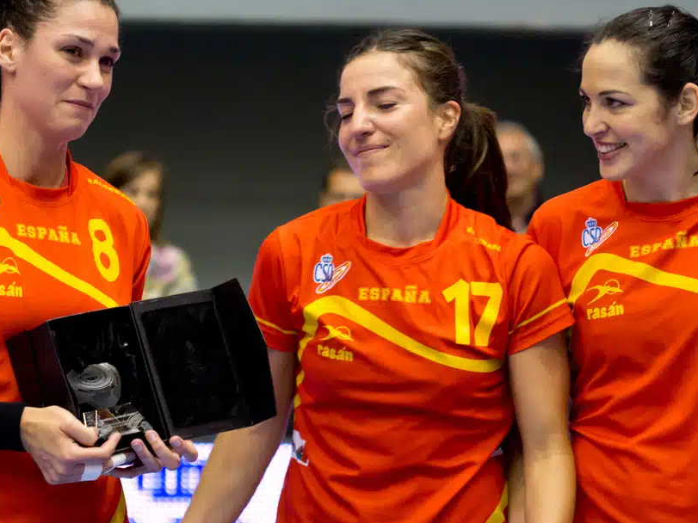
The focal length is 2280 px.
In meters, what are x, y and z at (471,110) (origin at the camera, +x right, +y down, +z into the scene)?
(0.27, -0.33, 4.98)

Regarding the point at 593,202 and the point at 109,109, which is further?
the point at 109,109

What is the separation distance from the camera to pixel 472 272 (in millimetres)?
4316

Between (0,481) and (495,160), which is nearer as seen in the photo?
(0,481)

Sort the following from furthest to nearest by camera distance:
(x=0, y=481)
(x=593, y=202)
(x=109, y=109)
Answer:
1. (x=109, y=109)
2. (x=593, y=202)
3. (x=0, y=481)

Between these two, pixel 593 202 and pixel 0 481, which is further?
pixel 593 202

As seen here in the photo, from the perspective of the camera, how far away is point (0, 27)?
4.15 metres

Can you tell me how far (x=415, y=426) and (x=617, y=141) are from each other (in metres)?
0.70

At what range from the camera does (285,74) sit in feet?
40.4

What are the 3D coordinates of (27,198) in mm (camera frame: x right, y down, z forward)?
(-579, -114, 4090)

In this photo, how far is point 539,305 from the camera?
4.28m

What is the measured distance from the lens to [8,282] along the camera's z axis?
3909 mm

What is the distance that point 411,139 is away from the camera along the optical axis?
4.41m

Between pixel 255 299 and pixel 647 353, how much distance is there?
2.61 ft

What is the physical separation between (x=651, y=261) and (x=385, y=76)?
63cm

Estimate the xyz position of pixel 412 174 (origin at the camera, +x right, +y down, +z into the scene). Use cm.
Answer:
(12, -17, 443)

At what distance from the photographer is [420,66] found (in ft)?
14.8

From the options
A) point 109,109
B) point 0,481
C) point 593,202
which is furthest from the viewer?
point 109,109

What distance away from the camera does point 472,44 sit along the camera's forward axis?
12253mm

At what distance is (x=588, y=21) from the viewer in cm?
1023

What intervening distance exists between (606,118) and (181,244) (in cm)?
790

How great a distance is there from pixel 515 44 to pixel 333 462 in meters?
8.20

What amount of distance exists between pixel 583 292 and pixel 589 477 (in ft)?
1.21
